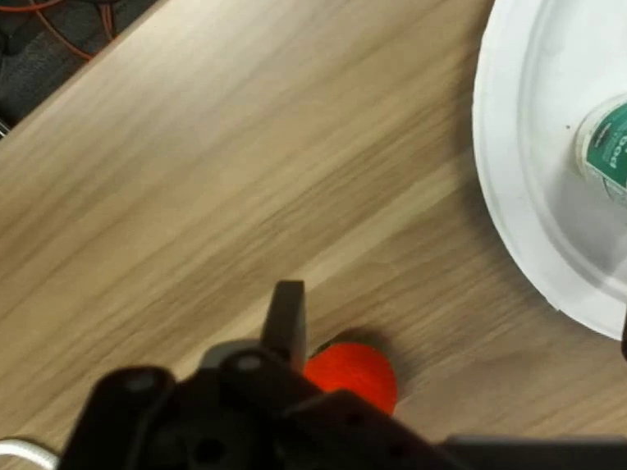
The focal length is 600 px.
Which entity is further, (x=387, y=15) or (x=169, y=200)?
(x=169, y=200)

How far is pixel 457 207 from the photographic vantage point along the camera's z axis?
0.25 metres

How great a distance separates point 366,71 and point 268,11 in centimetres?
4.4

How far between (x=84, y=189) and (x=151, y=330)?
71mm

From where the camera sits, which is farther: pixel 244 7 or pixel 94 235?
pixel 94 235

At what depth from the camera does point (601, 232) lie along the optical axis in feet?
0.81

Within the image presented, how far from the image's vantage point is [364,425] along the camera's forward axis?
90mm

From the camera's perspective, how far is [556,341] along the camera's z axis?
0.27 m

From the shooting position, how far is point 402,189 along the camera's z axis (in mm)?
250

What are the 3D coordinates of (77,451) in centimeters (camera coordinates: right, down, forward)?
(-3.5, 3.2, 9.4)

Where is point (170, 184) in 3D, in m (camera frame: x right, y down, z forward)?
(-0.060, -0.021, 0.258)

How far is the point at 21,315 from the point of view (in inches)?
11.25

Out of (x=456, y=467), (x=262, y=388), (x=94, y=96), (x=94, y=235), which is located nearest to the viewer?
(x=456, y=467)

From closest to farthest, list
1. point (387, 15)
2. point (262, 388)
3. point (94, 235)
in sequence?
point (262, 388) < point (387, 15) < point (94, 235)

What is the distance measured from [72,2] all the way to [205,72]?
4.053 feet

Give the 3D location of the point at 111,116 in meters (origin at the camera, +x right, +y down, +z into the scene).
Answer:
(-0.082, -0.048, 0.249)

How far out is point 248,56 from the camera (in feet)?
0.77

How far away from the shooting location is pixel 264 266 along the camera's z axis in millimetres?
268

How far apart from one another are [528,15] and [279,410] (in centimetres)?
16.9

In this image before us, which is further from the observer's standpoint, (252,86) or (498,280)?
(498,280)

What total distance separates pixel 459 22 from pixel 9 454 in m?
0.29

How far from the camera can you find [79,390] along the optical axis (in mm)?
299

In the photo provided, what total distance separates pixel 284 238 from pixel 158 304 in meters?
0.07
